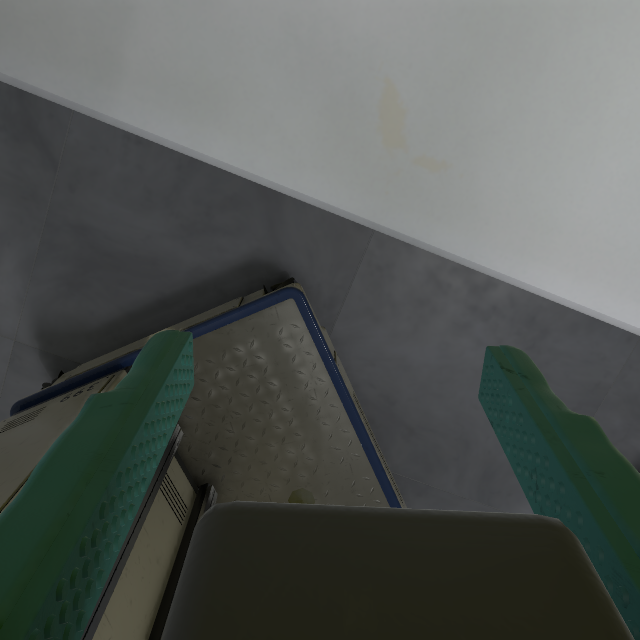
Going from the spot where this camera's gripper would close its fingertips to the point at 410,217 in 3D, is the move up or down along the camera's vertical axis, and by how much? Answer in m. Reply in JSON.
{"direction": "up", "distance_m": 0.081}

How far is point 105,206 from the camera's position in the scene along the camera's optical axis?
3.755 ft

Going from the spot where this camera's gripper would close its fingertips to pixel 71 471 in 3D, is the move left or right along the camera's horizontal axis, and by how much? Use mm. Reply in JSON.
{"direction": "left", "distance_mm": 48}

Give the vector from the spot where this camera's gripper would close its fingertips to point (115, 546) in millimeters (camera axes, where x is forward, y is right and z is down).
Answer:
(-63, -41, 27)

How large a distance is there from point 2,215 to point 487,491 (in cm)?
116.6

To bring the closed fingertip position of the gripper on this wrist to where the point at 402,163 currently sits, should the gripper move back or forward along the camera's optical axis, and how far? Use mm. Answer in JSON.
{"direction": "forward", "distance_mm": 218}

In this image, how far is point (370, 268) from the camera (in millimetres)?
1183

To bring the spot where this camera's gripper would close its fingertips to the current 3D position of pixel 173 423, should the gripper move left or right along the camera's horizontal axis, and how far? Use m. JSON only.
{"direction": "left", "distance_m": 0.041}

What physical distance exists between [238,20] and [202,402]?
2.697 ft

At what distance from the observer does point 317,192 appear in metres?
0.39

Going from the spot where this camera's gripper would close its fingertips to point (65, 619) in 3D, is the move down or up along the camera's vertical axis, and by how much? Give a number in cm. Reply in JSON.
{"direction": "down", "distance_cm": 2.9}

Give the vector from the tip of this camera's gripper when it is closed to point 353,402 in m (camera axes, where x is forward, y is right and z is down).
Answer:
(0.934, 0.057, 0.140)

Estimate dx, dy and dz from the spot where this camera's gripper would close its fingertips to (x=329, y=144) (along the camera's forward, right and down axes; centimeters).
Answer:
(21.3, 0.1, -12.5)

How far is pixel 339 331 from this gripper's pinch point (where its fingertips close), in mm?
1055

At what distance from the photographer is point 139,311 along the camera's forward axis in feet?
3.96

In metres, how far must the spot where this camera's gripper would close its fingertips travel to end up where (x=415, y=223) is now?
0.25

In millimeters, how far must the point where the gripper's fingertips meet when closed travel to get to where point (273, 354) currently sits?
904

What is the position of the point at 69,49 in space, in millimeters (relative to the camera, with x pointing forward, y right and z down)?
(364, -153, -165)

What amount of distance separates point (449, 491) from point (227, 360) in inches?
24.24

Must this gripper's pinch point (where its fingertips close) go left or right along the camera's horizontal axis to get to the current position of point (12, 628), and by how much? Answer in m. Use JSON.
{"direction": "left", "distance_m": 0.043}
